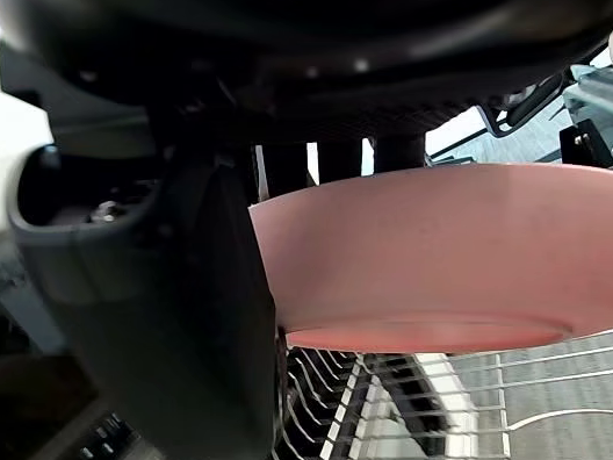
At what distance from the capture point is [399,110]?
0.205 feet

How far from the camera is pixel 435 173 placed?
0.269 ft

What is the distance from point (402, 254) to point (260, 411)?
0.150 ft

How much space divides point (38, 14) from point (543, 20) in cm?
6.5

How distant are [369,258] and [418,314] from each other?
18mm

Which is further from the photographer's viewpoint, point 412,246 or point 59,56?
point 412,246

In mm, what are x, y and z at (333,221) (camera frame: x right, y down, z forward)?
(7, -2, 85)

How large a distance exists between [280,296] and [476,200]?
0.169 feet

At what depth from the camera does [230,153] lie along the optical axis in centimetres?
6.2

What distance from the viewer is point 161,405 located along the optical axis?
0.196ft

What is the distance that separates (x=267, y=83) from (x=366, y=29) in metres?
0.015

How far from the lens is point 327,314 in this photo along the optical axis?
8.7 centimetres

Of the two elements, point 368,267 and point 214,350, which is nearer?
point 214,350

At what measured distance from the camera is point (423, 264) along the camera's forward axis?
3.20 inches

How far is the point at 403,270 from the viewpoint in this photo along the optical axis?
0.269ft

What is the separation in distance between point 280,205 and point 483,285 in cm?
5.2

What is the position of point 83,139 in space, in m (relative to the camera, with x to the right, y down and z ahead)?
(-0.032, -0.013, 0.051)

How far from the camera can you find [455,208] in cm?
8.0

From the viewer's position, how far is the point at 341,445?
40.9 centimetres

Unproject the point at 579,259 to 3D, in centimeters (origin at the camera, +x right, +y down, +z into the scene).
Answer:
(6.4, 0.7, 8.1)

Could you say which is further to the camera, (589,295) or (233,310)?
(589,295)
